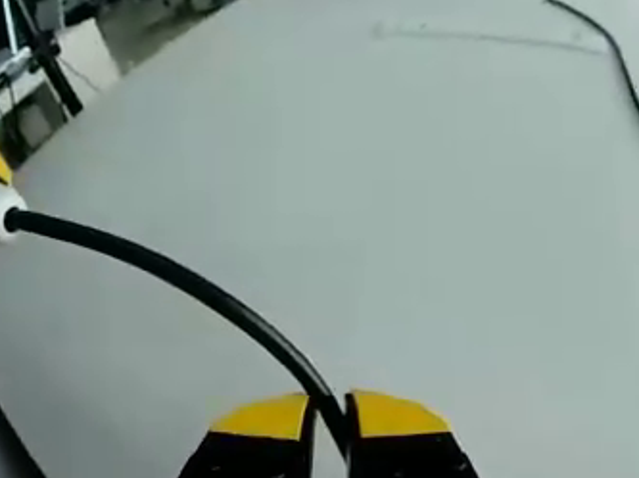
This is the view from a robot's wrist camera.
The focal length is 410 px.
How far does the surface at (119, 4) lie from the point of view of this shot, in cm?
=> 423.5 cm
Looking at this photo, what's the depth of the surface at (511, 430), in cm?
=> 16.0 cm
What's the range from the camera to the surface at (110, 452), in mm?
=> 194 mm
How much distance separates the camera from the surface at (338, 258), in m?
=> 0.256 m
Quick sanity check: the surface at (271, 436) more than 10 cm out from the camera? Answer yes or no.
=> no
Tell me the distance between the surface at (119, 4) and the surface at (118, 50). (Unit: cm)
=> 155.2 cm
